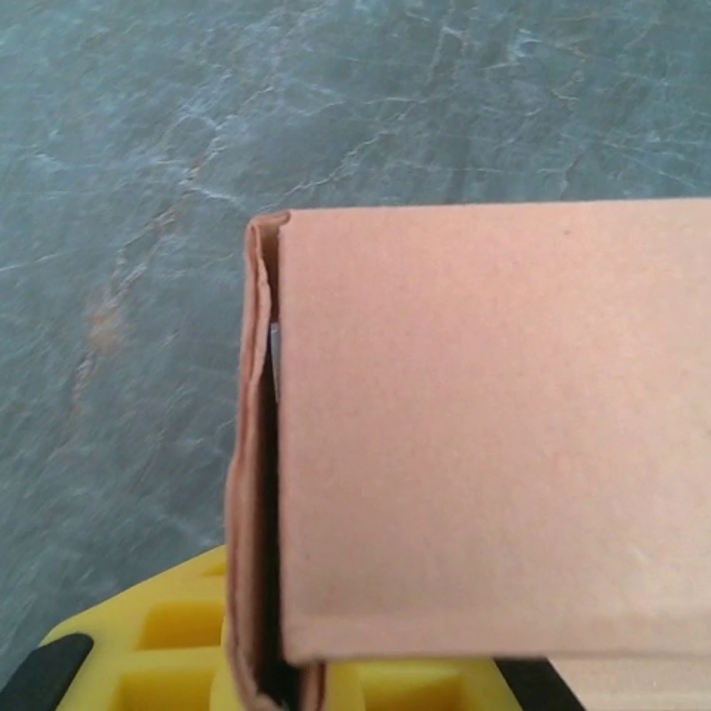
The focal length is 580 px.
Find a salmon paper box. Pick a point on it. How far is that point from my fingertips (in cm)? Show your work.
Where the fingertips would meet: at (287, 572), depth ≈ 9.4 cm
Salmon paper box: at (499, 443), depth ≈ 5.1 cm
Ahead = object depth - fingertip depth = 5.1 - 9.4 = -4.3 cm
Right of the fingertips ≈ 1.8 cm
Down from the fingertips ≈ -2.7 cm
Total distance = √(ahead² + right² + down²) = √((-4.3)² + 1.8² + (-2.7)²) = 5.4 cm
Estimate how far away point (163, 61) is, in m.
0.243
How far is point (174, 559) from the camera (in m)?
0.138
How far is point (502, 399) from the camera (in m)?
0.051
